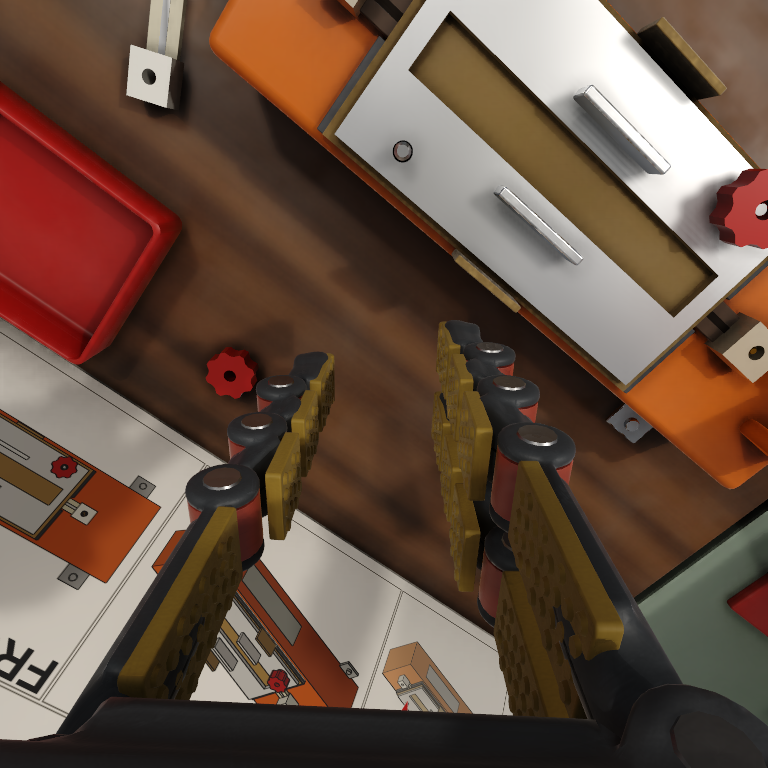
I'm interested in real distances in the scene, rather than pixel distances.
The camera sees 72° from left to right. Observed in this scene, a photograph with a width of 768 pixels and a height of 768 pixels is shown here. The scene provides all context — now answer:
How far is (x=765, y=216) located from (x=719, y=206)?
15 mm

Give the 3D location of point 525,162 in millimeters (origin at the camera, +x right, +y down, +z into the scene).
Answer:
(53, -83, 196)

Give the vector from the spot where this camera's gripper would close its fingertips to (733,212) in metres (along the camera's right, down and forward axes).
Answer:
(0.122, -0.066, 0.014)

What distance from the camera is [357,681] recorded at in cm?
30.6

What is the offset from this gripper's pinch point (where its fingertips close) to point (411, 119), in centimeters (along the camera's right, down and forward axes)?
(1.0, -10.1, 1.9)

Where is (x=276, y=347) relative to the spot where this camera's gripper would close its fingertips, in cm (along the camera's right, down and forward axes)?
(-6.0, -2.7, 12.5)

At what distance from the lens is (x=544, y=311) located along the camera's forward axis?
0.701 feet

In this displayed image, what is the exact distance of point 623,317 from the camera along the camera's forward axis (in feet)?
0.701

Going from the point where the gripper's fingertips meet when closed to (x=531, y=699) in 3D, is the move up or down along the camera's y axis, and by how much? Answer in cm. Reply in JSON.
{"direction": "down", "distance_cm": 4.4}

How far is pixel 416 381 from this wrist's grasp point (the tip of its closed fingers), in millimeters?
132

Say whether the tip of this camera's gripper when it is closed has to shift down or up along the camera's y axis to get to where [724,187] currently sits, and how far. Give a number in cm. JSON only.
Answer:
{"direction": "up", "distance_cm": 7.6}

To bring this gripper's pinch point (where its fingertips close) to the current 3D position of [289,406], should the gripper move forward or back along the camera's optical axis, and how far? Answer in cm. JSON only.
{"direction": "back", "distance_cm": 2.6}

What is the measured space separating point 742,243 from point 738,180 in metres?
0.022

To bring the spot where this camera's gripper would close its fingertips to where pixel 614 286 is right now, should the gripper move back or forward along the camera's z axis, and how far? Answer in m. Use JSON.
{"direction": "forward", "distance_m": 0.040}

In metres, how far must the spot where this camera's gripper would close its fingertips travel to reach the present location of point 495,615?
0.074

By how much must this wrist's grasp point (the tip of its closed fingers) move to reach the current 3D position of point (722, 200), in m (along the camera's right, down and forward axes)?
(0.121, -0.072, 0.018)

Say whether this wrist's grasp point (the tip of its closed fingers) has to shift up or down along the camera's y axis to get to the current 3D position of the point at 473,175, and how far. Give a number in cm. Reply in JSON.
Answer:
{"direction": "up", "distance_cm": 8.3}

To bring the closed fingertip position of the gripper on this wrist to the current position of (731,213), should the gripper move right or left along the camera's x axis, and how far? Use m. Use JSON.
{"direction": "right", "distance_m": 0.121}

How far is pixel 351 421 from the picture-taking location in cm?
31.1

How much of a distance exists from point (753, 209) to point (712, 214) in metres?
0.013
